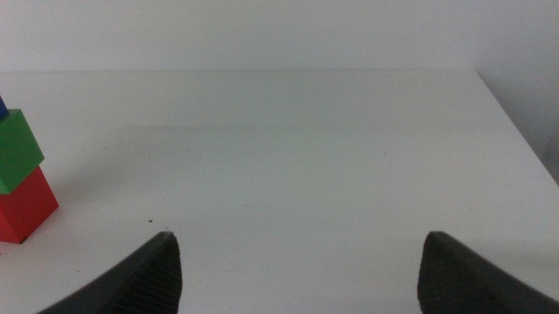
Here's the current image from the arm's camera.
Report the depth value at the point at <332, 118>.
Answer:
About 49.8 centimetres
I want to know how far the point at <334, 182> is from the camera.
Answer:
About 38.8 centimetres
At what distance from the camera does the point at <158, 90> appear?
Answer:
About 59.7 centimetres
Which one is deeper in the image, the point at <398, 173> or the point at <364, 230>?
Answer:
The point at <398, 173>
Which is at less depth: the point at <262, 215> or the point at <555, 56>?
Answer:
The point at <262, 215>
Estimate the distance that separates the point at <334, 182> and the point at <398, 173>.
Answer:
About 6.6 centimetres
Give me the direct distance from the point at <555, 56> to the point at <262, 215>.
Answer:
About 52.2 centimetres
